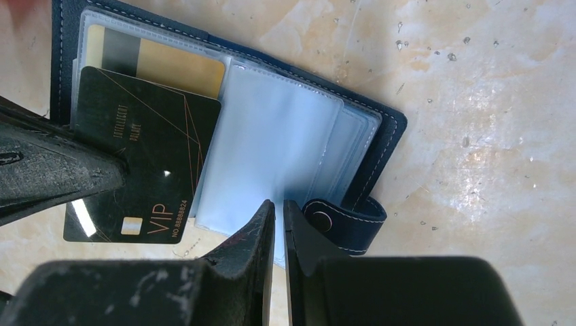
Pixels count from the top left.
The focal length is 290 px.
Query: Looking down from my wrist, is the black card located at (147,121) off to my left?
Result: Yes.
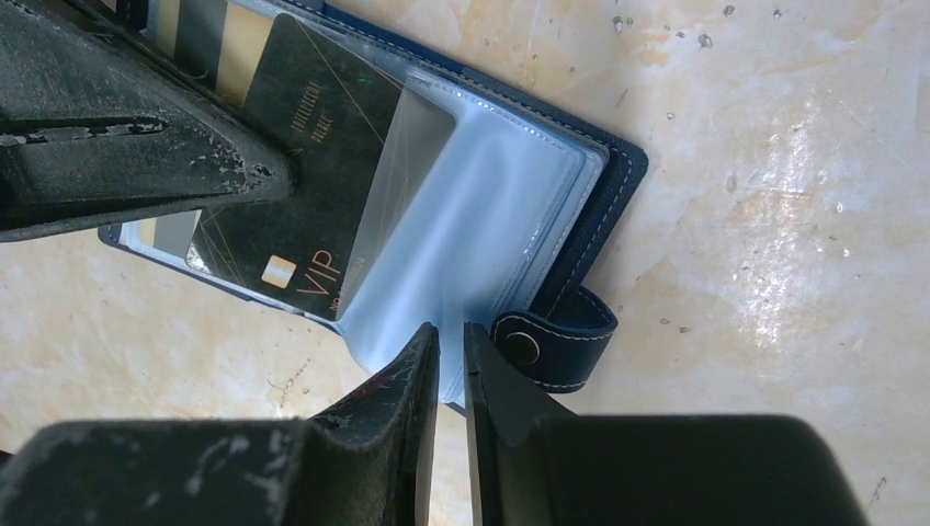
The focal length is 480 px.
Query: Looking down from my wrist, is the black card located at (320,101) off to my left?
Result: Yes.
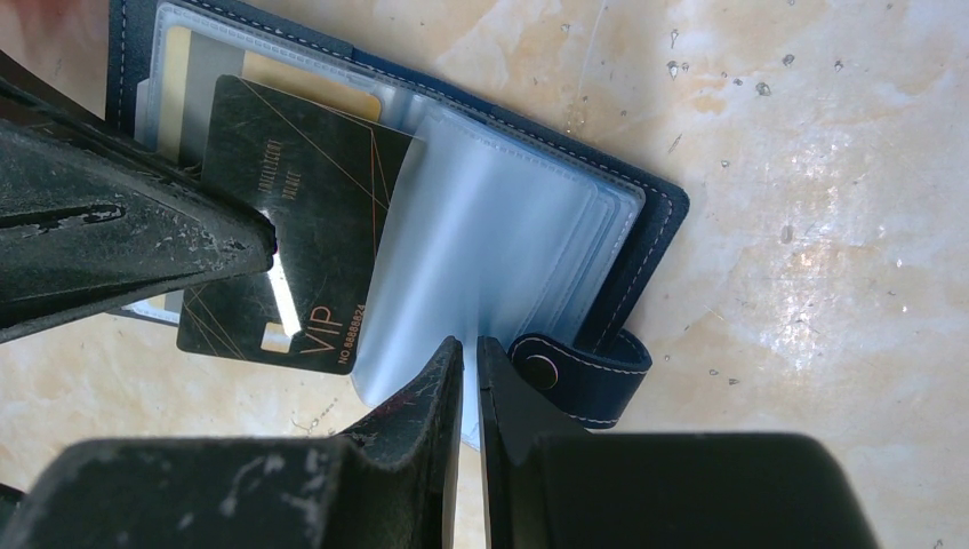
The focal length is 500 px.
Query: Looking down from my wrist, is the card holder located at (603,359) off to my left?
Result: No.
